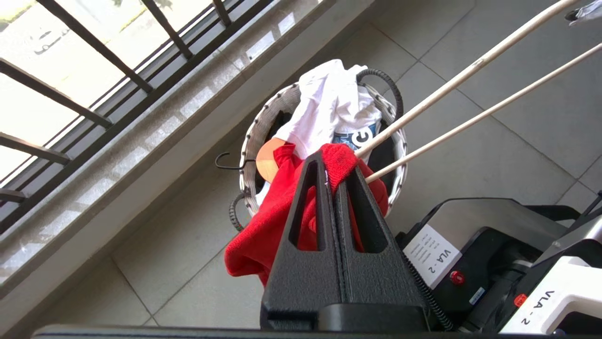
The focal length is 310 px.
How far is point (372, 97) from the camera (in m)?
0.658
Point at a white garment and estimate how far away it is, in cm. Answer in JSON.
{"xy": [335, 118], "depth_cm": 66.3}
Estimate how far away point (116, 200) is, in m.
0.814
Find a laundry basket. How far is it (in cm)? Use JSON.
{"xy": [283, 102], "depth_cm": 71.8}
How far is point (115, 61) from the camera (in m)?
0.629
